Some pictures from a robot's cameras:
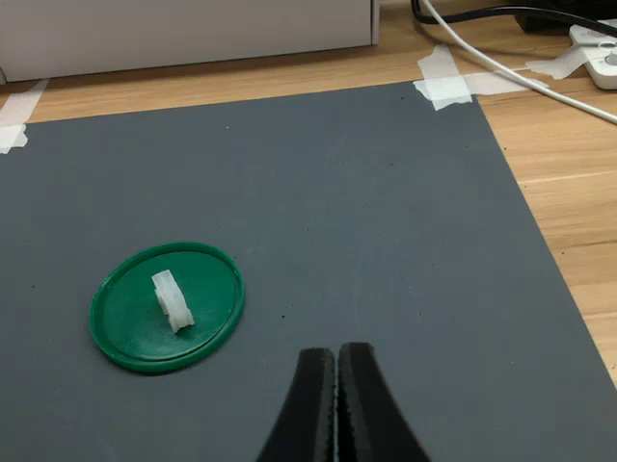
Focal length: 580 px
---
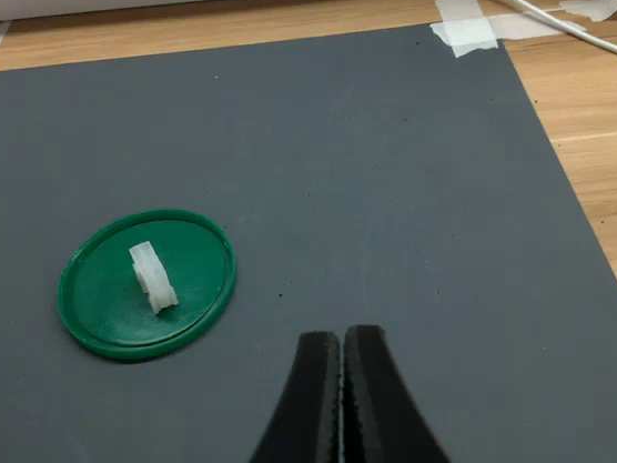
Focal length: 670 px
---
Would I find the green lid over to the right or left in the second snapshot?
left
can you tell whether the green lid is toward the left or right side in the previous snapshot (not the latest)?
left
